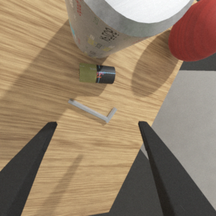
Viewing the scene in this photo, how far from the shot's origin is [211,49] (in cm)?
12.6

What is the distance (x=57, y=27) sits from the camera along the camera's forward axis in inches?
5.05

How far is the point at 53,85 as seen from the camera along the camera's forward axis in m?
0.15

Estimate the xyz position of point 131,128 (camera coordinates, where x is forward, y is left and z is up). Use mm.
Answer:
(221, -51, -45)

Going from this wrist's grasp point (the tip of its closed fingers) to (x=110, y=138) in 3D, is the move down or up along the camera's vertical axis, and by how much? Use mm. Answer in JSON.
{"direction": "down", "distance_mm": 47}

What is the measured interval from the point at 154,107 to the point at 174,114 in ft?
1.42

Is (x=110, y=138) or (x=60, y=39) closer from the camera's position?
(x=60, y=39)

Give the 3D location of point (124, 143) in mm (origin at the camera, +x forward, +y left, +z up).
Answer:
(231, -38, -82)

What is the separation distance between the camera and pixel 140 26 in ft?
0.14

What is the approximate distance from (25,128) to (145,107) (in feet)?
0.72

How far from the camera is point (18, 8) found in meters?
0.11

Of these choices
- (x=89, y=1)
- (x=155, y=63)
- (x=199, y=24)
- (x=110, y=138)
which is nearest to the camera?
(x=89, y=1)

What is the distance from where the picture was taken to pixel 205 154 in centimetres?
40.3

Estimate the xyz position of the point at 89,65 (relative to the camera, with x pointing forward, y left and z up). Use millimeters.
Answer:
(135, 25, 57)

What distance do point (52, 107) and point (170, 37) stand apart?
210mm

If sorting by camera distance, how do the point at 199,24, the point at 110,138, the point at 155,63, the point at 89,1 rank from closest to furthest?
the point at 89,1 < the point at 199,24 < the point at 155,63 < the point at 110,138

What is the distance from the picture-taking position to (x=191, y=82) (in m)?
0.51

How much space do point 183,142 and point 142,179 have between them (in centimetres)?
180.2

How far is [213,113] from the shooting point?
0.40m

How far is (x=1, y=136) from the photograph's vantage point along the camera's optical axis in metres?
0.16

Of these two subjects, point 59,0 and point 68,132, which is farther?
point 68,132

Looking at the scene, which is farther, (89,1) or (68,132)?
(68,132)

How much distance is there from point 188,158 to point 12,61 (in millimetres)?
650

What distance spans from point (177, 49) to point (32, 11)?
0.19 metres

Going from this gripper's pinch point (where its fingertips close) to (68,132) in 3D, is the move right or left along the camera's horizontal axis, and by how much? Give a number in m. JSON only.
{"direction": "left", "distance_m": 0.061}

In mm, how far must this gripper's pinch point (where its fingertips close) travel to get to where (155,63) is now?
151

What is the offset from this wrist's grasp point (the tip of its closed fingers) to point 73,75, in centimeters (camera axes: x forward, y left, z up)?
(3.1, 4.1, 6.7)
